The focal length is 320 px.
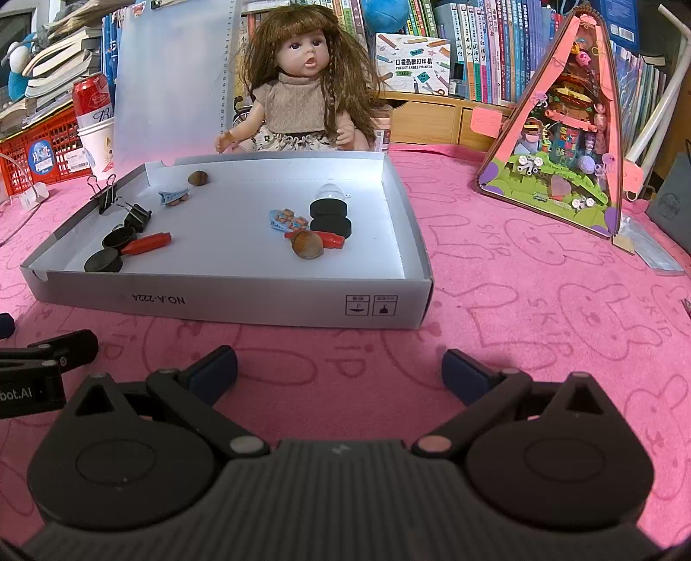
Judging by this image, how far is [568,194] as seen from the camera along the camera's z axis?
0.933 feet

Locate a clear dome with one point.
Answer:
(331,190)

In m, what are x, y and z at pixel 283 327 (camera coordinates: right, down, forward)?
(-0.032, 0.029, 0.176)

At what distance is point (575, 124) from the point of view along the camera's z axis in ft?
0.815

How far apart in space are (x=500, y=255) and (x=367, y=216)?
0.392ft

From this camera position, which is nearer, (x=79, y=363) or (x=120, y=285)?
(x=79, y=363)

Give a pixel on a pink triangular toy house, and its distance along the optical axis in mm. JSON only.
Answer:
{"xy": [566, 129], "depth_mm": 258}

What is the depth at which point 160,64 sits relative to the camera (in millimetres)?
357

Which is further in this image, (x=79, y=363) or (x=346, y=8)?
(x=346, y=8)

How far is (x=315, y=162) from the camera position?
33.7 cm

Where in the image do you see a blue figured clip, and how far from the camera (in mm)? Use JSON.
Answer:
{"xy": [287, 219], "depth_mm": 251}

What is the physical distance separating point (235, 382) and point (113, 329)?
3.74 inches

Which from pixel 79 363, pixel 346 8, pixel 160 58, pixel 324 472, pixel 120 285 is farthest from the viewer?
pixel 346 8

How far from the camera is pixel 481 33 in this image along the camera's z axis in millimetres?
368

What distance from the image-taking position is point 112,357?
148 mm

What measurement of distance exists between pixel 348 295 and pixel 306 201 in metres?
0.164

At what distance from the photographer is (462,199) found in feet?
1.066

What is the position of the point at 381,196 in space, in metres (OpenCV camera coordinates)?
(0.040, -0.078, 0.313)

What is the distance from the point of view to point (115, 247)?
0.217 meters

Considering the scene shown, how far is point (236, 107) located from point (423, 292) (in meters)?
0.397
